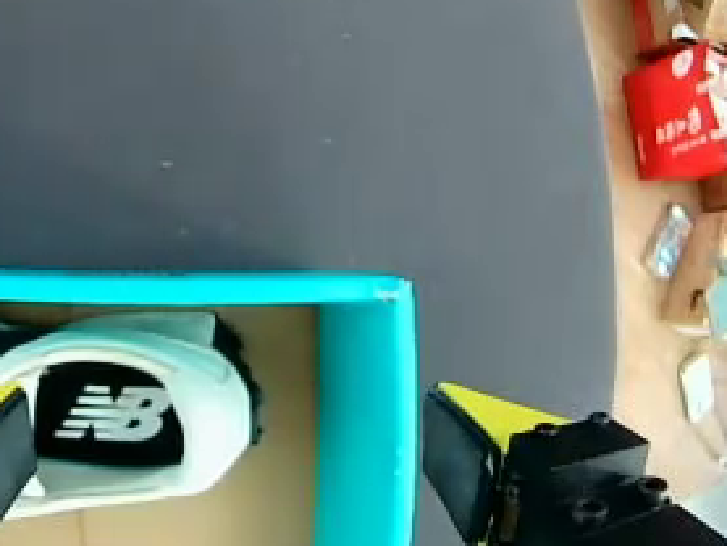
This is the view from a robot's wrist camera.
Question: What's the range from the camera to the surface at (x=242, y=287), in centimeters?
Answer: About 19 cm.

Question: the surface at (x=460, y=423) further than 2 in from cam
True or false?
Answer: True.

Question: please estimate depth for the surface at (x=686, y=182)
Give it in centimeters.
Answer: About 143 cm.

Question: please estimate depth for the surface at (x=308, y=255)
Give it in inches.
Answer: About 13 in.

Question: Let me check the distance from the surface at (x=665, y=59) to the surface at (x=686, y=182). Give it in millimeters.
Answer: About 401 mm.

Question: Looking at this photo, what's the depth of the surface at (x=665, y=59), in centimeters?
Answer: About 119 cm.

